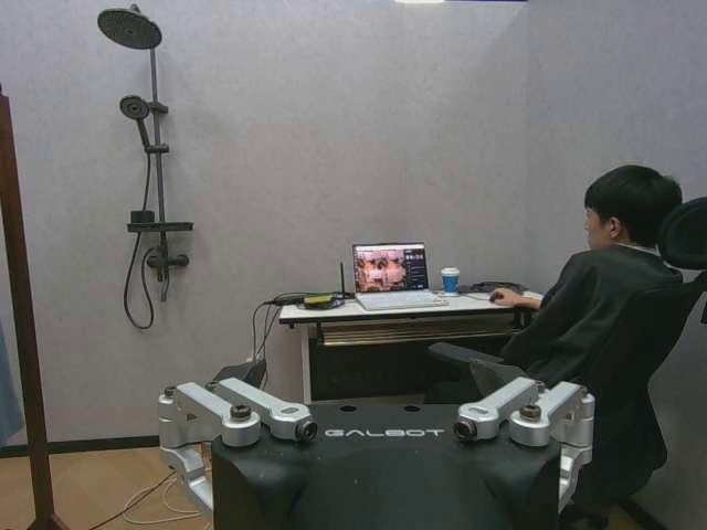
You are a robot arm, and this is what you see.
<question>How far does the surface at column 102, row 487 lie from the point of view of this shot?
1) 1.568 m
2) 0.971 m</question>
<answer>1)</answer>
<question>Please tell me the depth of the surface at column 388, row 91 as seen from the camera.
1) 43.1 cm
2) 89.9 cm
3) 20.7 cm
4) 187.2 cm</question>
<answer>4)</answer>
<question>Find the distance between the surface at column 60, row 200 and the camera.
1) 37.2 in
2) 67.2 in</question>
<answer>2)</answer>
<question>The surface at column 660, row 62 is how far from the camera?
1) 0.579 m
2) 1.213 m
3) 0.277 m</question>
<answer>2)</answer>
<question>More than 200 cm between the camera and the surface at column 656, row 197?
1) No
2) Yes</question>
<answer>1)</answer>
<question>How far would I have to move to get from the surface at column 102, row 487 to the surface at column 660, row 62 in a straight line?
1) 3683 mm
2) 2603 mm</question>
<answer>2)</answer>
